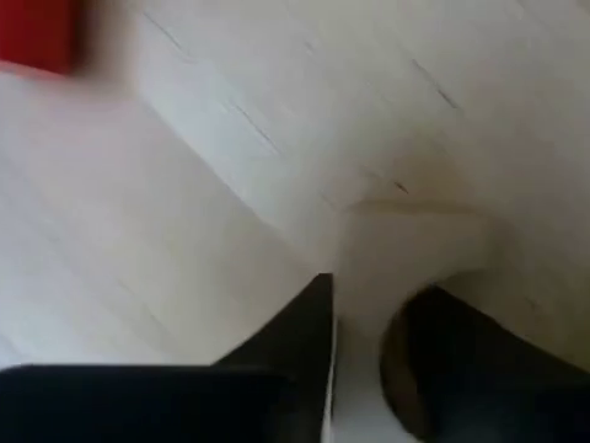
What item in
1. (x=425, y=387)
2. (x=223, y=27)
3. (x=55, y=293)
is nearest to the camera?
(x=425, y=387)

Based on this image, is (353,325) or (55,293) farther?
(55,293)

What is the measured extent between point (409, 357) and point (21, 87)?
138 millimetres

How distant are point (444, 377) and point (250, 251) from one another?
62mm

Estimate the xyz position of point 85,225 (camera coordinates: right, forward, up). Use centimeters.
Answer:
(-6.4, 12.7, -0.1)

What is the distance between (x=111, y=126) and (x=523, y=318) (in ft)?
0.417

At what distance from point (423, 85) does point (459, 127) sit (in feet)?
0.046

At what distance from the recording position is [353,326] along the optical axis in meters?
0.102

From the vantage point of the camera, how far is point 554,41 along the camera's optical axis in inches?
3.57

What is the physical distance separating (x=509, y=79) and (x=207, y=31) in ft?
0.264

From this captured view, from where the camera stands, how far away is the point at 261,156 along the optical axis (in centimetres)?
11.1

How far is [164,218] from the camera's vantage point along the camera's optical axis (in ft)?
0.394

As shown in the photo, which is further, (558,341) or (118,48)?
(118,48)

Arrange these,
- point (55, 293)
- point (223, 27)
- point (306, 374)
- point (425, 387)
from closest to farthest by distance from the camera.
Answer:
point (306, 374) < point (425, 387) < point (223, 27) < point (55, 293)

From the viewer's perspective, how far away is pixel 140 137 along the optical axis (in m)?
0.119

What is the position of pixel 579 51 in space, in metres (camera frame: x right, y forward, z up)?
(0.068, 0.090, 0.040)

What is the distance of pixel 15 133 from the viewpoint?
0.129 m

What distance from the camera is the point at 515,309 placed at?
0.325 feet

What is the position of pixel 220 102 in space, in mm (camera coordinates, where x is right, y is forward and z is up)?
(-20, 112, 33)

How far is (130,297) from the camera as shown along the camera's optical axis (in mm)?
126

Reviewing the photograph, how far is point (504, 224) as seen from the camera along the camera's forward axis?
0.320 ft

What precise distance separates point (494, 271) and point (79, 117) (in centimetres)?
12.6
